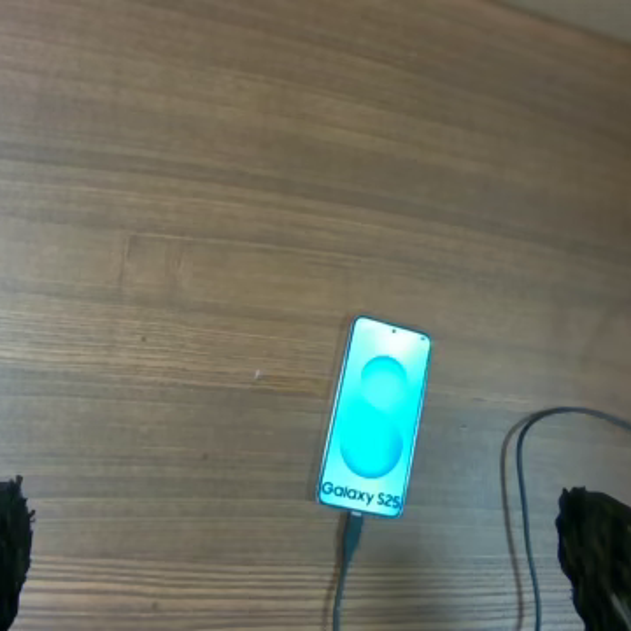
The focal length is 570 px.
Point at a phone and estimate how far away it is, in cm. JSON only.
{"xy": [384, 374], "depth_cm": 44.7}
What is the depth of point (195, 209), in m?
0.430
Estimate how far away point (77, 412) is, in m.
0.385
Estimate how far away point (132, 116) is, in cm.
42.6
